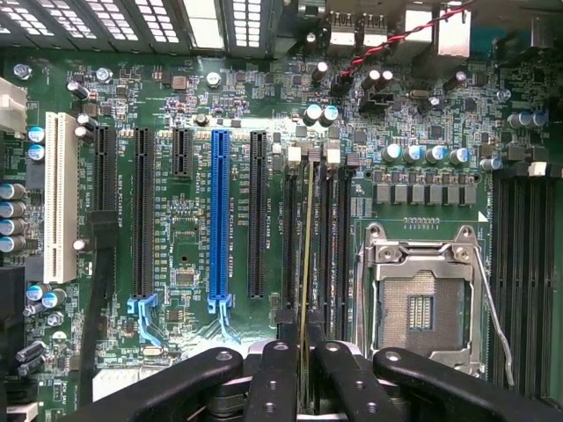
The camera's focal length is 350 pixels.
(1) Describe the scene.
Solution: A green computer motherboard is seen from above, with rows of slots, capacitors and a metal-framed processor socket. A black gripper reaches in from the bottom, holding a thin upright piece over the memory slots. A red and black cable runs across the top right.
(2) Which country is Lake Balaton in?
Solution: Hungary.
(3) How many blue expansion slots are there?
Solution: One.
(4) So how far away from us is the point at x=398, y=83 in this picture (centimetres)? Just the number.
Solution: 20.1
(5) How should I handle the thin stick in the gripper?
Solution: Gently, by its edges.
